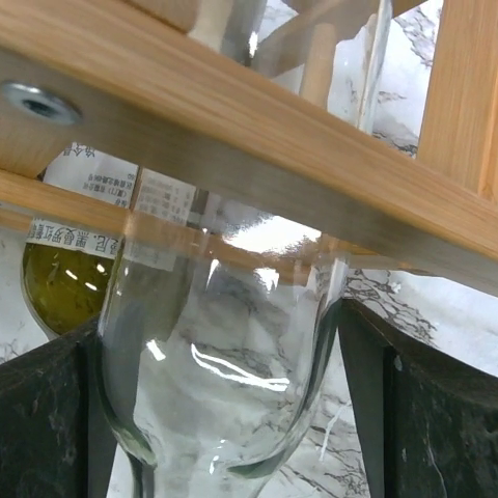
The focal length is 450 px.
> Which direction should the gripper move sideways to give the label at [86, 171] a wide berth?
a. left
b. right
b. right
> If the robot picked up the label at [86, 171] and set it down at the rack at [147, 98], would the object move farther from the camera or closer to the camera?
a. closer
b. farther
a. closer
